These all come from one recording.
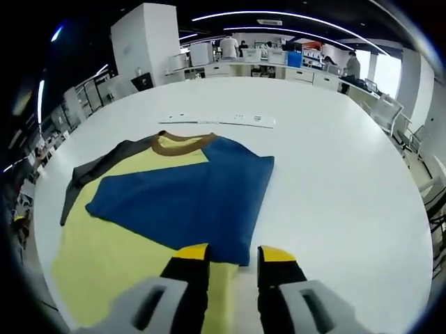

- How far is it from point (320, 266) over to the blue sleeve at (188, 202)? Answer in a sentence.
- The straight-line distance between point (320, 266) and the blue sleeve at (188, 202) is 0.168 metres.
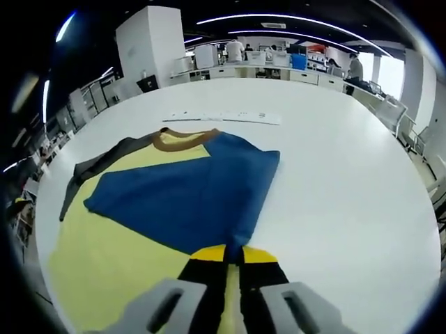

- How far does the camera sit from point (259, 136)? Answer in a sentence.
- Point (259, 136) has a depth from the camera of 0.241 metres.
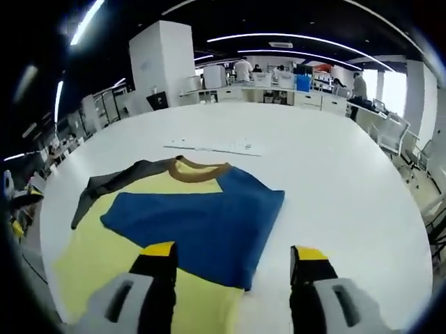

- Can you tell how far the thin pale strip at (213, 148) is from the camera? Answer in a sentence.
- In camera coordinates, the thin pale strip at (213, 148) has a depth of 0.361 metres.
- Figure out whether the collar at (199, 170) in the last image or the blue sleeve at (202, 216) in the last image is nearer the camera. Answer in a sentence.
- Of the blue sleeve at (202, 216) in the last image and the collar at (199, 170) in the last image, the lower depth value goes to the blue sleeve.
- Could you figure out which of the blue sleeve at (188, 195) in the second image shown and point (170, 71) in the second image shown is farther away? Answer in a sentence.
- Ranking the blue sleeve at (188, 195) in the second image shown and point (170, 71) in the second image shown by depth, the farther comes out as point (170, 71) in the second image shown.
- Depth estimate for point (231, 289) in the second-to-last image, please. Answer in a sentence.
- The range from the camera to point (231, 289) in the second-to-last image is 0.094 metres.
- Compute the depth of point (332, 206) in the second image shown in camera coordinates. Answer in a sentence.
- The distance between the lens and point (332, 206) in the second image shown is 0.135 metres.
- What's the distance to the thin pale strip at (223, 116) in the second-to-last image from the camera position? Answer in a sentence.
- The camera sees the thin pale strip at (223, 116) in the second-to-last image at a depth of 0.306 metres.
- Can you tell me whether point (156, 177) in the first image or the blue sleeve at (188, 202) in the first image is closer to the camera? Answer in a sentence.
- Of point (156, 177) in the first image and the blue sleeve at (188, 202) in the first image, nearest the camera position is the blue sleeve at (188, 202) in the first image.
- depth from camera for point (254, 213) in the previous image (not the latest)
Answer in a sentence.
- The distance from the camera to point (254, 213) in the previous image (not the latest) comes out to 0.134 metres.
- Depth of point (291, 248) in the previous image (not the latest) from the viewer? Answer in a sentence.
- From the lens, point (291, 248) in the previous image (not the latest) is about 0.114 metres away.
